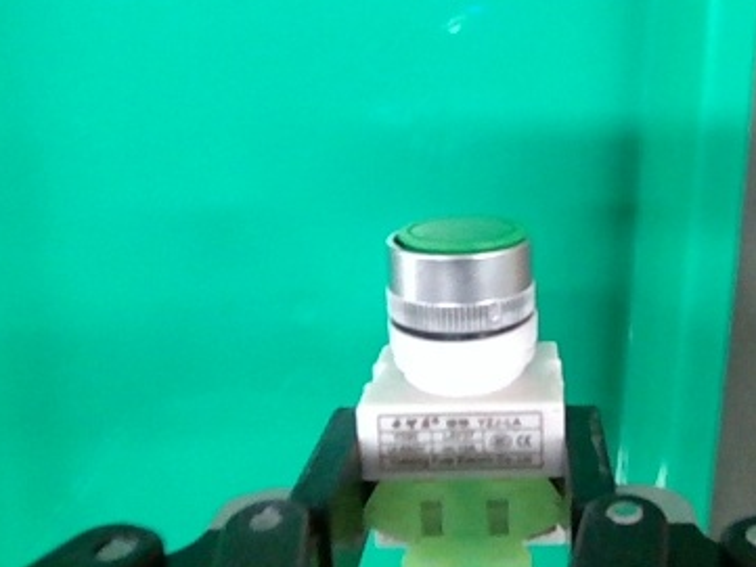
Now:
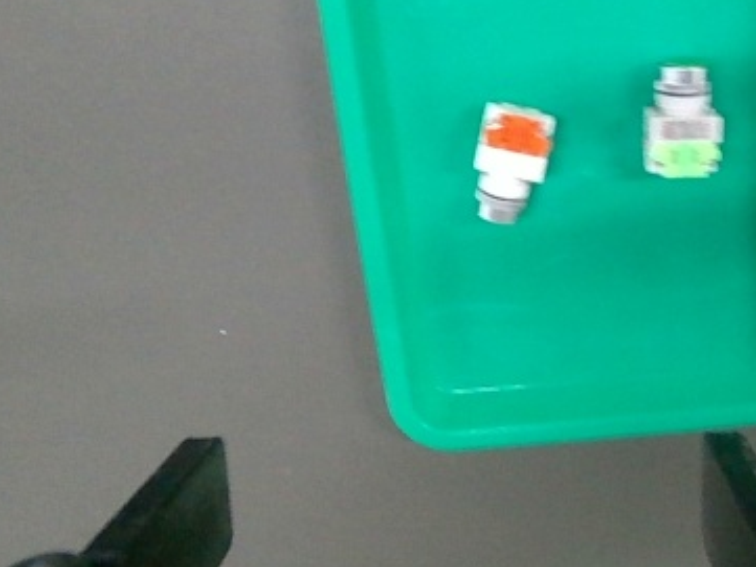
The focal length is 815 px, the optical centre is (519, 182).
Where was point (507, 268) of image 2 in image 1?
[152, 471]
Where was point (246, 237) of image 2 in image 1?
out of view
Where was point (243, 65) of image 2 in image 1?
out of view
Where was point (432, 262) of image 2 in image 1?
[13, 446]
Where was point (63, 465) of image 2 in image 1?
out of view
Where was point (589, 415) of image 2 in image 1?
out of view
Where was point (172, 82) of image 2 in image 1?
out of view
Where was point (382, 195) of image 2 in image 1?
out of view
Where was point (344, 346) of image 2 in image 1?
out of view
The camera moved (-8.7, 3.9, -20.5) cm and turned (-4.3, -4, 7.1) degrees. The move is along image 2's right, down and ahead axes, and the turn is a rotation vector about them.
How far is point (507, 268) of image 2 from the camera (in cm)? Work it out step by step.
Match in image 1: (152, 471)
Lens distortion: small
With the camera's turn undone = (152, 471) rotated by (4.3, 4, -7.1) degrees = (259, 434)
Shift in x = 259 - 507 = -248 px
Pixels from centre = 259 - 519 = -260 px
Depth = (focal length * move right - pixels from centre * move ahead) / shift = (815 * (-8.7) - (-260) * (-20.5)) / (-248) = (-7090.5 - 5330) / (-248) = -12420.5 / (-248) = 50.1 cm
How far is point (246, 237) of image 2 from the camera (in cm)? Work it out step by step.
Match in image 1: out of view, so can't triangulate
Depth by eye: about 48.8 cm
